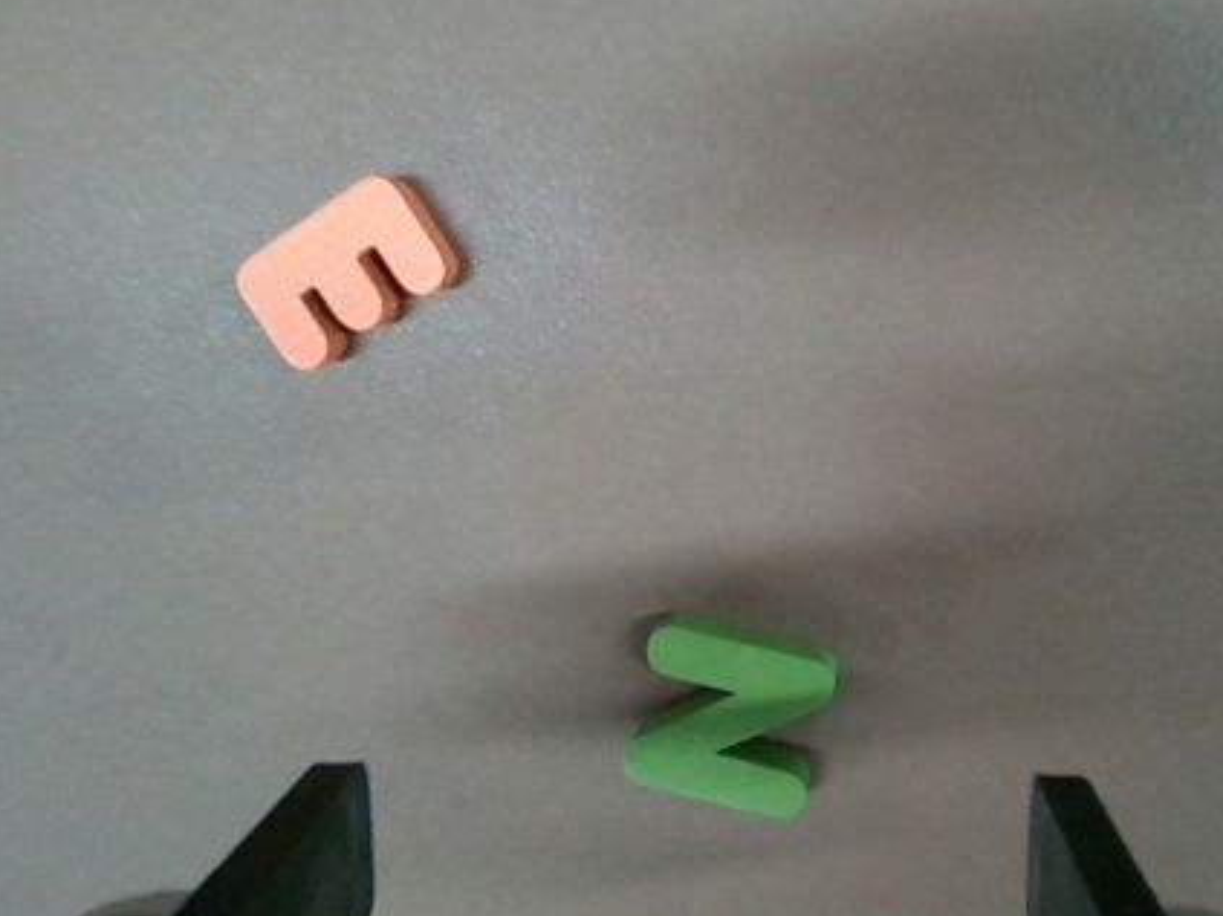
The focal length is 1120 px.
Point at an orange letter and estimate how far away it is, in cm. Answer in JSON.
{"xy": [316, 284], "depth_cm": 17.9}
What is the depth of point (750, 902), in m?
0.202
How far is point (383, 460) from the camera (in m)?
0.191
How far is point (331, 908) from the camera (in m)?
0.137
